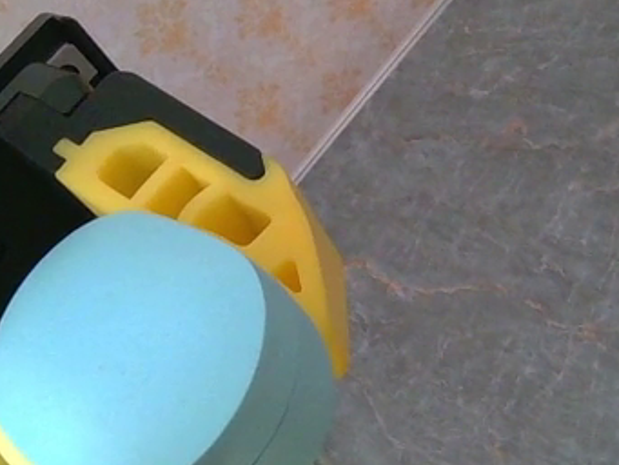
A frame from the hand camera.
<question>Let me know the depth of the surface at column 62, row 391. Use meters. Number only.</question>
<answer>0.099</answer>
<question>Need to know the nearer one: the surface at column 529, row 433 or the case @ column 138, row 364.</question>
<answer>case @ column 138, row 364</answer>
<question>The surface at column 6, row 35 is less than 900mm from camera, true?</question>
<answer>Yep.</answer>
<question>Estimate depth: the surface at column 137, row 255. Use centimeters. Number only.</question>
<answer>10.7</answer>
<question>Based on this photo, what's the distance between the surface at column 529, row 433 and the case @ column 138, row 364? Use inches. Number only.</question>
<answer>14.0</answer>
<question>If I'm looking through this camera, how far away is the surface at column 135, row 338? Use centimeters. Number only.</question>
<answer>9.7</answer>
